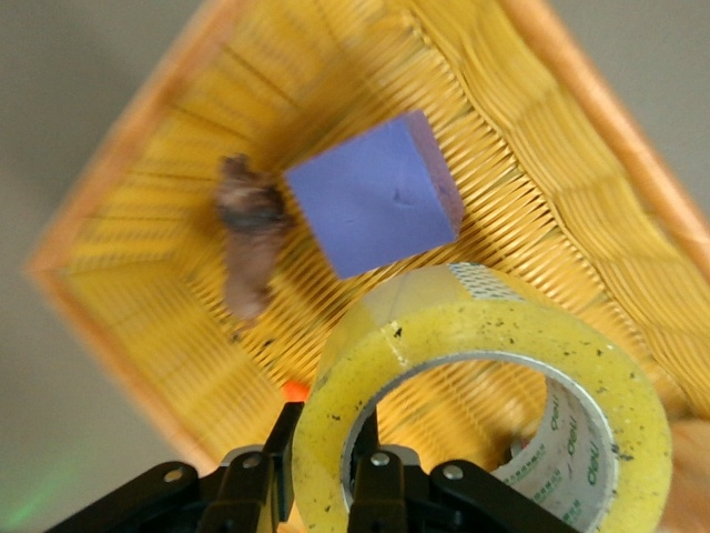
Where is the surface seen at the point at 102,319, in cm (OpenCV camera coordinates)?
(-15.2, 3.0, 25.4)

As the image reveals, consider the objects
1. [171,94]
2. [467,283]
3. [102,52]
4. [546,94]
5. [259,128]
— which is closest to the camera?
[467,283]

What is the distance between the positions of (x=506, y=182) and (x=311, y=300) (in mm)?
138

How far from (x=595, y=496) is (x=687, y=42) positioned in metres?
0.211

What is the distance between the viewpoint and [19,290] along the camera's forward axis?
1.108 feet

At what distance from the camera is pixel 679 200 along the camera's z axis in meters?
0.163

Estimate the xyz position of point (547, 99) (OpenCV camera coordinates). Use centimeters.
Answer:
(7.8, -6.9, 17.5)

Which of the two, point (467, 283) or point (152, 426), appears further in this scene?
point (152, 426)

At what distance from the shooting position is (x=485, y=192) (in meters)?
0.237

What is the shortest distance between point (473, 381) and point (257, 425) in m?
0.144

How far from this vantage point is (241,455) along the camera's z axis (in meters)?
0.120

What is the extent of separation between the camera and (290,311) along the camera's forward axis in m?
0.286

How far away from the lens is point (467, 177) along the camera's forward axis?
235mm

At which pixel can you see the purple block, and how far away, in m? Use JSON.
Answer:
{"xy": [371, 195], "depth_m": 0.191}

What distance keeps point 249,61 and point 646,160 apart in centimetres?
17.8

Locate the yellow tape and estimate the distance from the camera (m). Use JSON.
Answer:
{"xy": [487, 333], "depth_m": 0.114}

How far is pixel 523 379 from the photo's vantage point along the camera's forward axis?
0.866ft

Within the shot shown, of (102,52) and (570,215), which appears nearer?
(570,215)

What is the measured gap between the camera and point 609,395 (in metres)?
0.114
